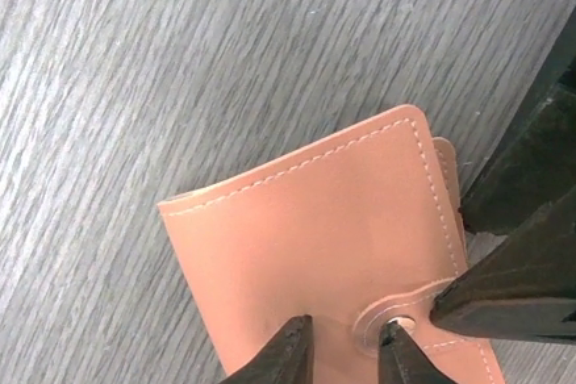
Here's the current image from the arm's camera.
<question>Measure the sideways offset of the card holder at pixel (329, 259) from the jaws.</question>
<answer>left by 3 millimetres</answer>
